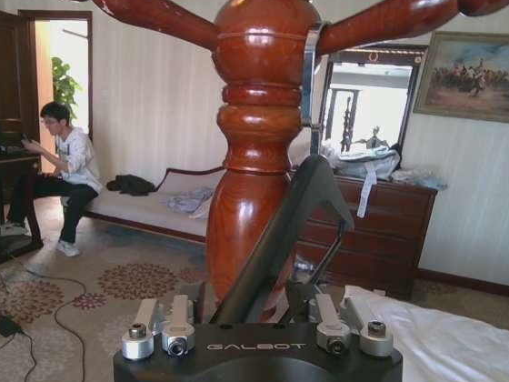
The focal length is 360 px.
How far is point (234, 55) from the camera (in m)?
0.263
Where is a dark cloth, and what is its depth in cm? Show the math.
Pixel: (132, 185)
Edges: (110, 181), (154, 189)
Size in the image = sqrt((154 - 110)**2 + (189 - 181)**2) = 45 px
Actual size ~ 48.8 cm
Distance = focal length * actual size / size in the image = 360 * 48.8 / 45 = 390.4 cm
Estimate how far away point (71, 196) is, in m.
3.030
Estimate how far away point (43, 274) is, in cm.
263.2
